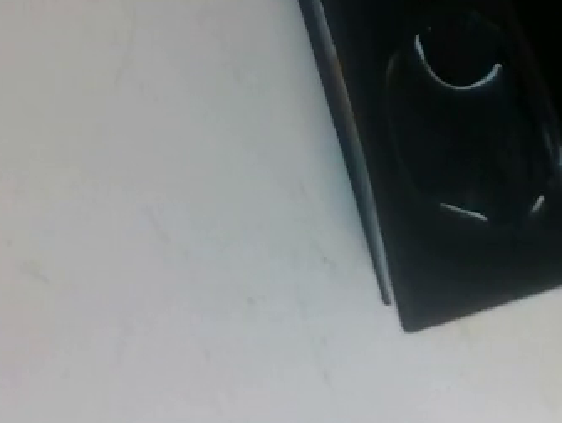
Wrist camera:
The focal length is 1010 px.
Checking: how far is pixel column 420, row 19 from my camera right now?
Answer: Pixel column 420, row 19 sits about 24.1 cm away.
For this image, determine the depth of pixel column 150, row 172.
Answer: Estimated at 27.7 cm.
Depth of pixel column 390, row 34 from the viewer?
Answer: Close to 24.3 cm.
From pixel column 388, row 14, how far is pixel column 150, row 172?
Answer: Somewhere around 7.9 cm.
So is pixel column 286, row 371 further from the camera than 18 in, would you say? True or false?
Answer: False.
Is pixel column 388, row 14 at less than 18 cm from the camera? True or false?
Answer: False.
